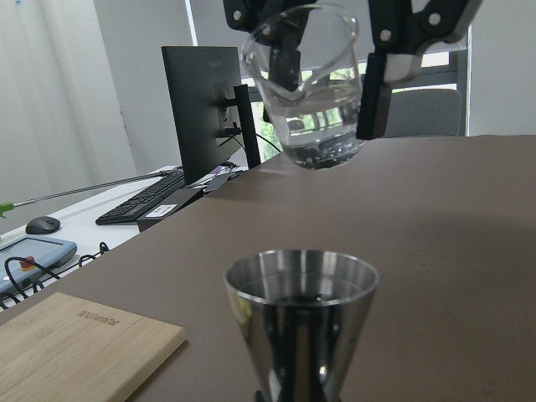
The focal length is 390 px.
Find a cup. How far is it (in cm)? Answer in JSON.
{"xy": [298, 56], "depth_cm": 17.0}
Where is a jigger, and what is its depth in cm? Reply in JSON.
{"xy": [280, 280], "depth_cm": 13.9}
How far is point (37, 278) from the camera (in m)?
0.85
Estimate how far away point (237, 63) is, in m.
1.28
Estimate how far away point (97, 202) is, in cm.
137.7
